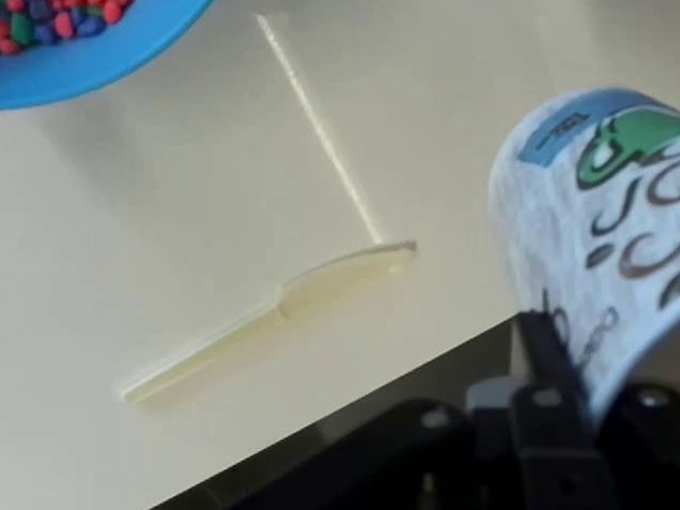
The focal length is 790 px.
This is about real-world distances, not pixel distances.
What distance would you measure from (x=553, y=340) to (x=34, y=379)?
0.28m

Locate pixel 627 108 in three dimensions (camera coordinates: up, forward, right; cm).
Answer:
(3.4, 18.0, 6.7)

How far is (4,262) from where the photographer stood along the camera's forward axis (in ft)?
1.10

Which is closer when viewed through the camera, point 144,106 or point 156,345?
point 144,106

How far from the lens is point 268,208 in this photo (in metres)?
0.34

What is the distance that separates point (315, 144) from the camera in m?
0.34

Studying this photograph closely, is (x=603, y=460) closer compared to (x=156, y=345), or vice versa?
(x=603, y=460)

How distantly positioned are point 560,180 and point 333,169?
0.593 ft

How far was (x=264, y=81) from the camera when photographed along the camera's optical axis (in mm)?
320

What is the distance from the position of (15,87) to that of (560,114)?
15.8 centimetres

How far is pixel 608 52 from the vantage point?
1.124ft

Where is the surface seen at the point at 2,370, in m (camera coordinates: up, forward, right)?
(-0.051, 0.356, -0.146)

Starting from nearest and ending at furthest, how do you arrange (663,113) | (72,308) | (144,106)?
(663,113), (144,106), (72,308)

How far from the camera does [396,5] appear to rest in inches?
12.48

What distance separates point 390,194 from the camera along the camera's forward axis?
13.90 inches

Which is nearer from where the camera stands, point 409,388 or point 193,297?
point 193,297

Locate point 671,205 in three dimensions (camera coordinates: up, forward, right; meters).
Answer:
(0.009, 0.136, 0.059)

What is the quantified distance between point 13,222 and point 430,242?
176 millimetres

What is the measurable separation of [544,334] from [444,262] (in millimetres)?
224

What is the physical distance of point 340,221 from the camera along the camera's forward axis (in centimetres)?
35.4

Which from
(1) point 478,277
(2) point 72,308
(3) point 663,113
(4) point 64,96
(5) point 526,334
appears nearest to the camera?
(5) point 526,334

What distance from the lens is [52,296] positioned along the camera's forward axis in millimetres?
345
